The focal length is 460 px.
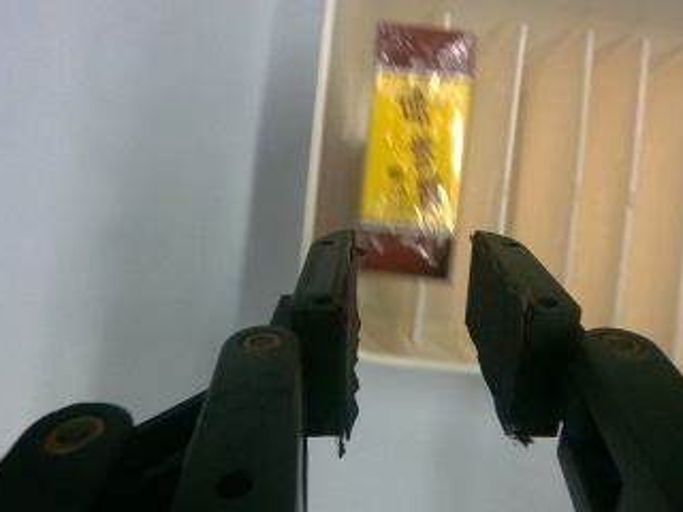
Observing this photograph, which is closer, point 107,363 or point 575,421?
point 575,421

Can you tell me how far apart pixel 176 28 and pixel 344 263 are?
0.687 ft

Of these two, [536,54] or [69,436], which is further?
[536,54]

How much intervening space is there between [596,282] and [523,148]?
0.235 feet

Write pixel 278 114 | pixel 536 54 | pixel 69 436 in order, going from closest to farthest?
pixel 69 436
pixel 536 54
pixel 278 114

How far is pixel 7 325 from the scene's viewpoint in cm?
24.9

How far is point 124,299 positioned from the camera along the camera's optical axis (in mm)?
245

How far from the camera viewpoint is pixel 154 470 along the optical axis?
6.6 centimetres

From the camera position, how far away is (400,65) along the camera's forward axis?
0.365 feet

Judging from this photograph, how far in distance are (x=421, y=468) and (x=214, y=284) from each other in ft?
0.469

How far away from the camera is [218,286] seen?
24.2cm

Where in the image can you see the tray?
(329, 129)

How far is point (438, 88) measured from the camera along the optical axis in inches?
4.38

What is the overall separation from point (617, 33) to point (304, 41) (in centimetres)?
14.5

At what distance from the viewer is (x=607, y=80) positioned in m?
0.194

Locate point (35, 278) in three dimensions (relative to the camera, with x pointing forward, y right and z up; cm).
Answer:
(24.8, -15.8, -1.2)

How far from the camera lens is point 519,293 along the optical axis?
0.078 m

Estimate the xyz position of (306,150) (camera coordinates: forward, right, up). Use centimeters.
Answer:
(23.9, -1.8, 5.4)
